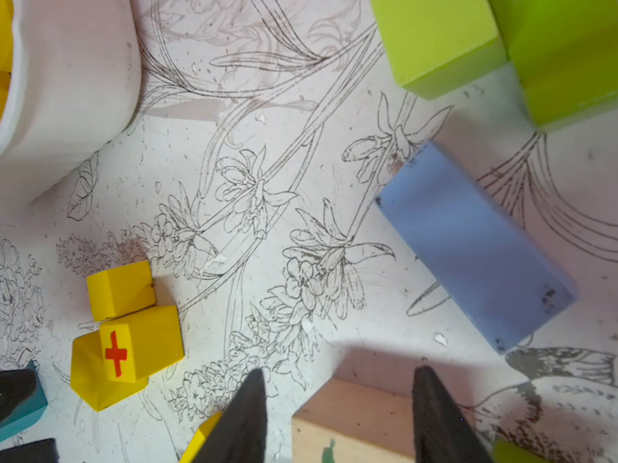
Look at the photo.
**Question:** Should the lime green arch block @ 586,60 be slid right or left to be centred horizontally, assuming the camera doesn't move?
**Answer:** left

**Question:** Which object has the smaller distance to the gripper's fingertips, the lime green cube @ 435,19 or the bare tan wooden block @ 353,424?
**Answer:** the bare tan wooden block

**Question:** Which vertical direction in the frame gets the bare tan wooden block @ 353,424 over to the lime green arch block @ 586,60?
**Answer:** up

